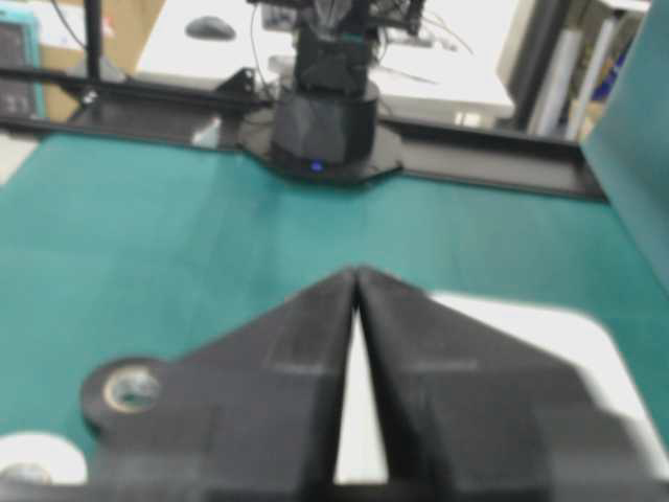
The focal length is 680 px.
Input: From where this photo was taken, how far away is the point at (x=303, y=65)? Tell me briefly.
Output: The distance between the lens and the point at (x=303, y=65) is 0.766 m.
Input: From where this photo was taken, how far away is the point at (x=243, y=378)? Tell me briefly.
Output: The distance between the lens and the point at (x=243, y=378) is 0.085 m.
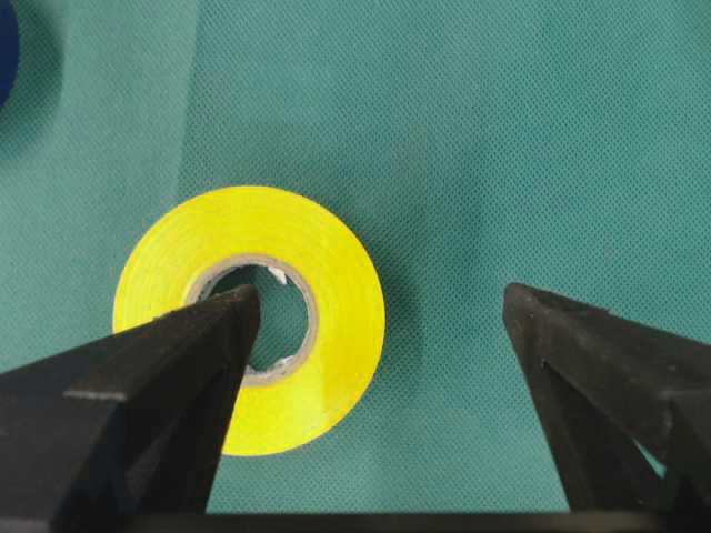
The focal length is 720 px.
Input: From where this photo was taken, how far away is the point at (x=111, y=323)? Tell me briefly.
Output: The distance between the lens and the point at (x=111, y=323) is 0.213 m.
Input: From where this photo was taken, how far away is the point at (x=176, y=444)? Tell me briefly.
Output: The distance between the lens and the point at (x=176, y=444) is 0.124 m.
